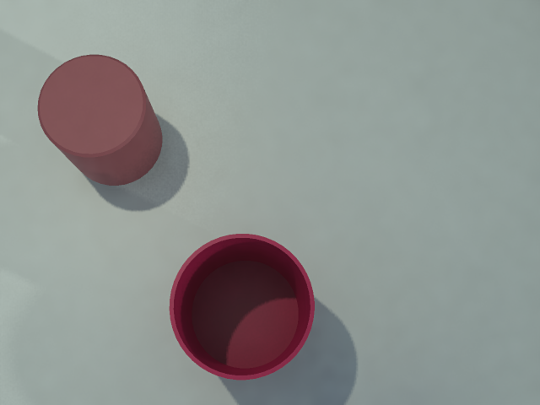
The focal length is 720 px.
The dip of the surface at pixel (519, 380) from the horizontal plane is 0 degrees.
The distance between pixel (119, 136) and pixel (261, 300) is 0.088 m.
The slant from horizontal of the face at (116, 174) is 90 degrees.
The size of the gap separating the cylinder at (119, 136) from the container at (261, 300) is 0.048 m.
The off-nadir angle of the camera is 12 degrees.
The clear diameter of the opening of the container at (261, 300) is 0.045 m.
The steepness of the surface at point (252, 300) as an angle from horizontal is 0 degrees.
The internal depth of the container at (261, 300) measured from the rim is 0.056 m.
